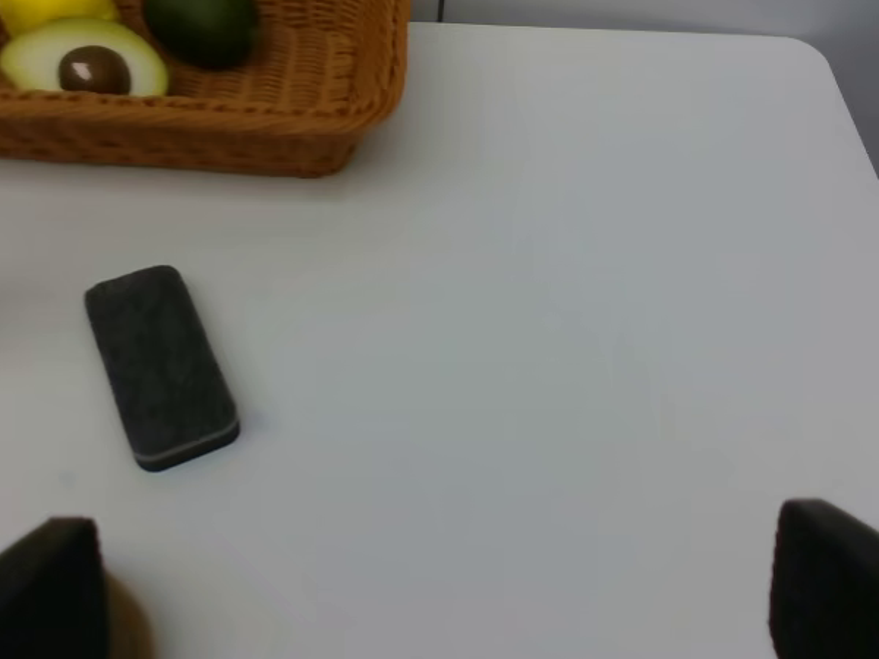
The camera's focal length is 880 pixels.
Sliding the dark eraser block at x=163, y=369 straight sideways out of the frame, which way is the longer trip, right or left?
right

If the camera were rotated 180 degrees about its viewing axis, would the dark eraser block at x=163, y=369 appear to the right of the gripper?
yes

